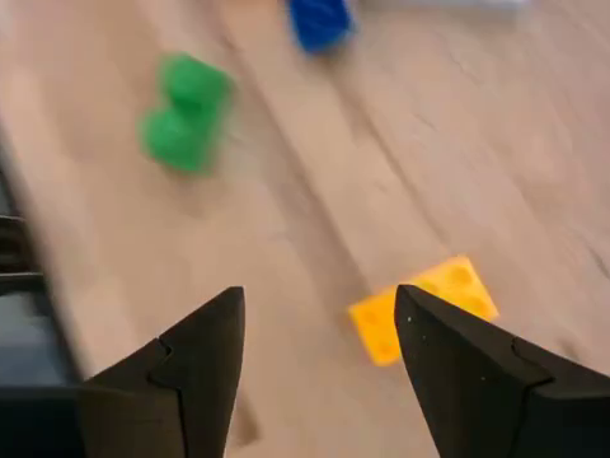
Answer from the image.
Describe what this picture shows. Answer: A black two-fingered gripper is over a wooden surface with a few colorful toy bricks on it, in a blurry view.
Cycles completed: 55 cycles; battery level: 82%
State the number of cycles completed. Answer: 55 cycles
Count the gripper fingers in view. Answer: Two
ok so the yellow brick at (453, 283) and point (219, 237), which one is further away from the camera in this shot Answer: When the yellow brick at (453, 283) and point (219, 237) are compared by camera distance, the farther is point (219, 237).
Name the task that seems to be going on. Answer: Picking up toy bricks
